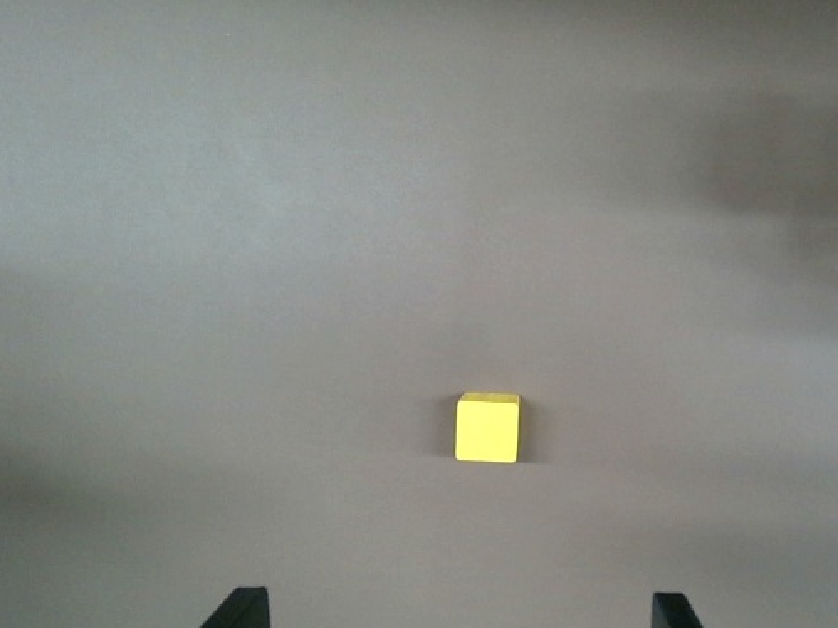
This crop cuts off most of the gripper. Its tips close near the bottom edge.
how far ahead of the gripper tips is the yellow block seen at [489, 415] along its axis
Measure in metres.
0.36m ahead.
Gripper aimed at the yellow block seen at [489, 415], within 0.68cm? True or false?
False
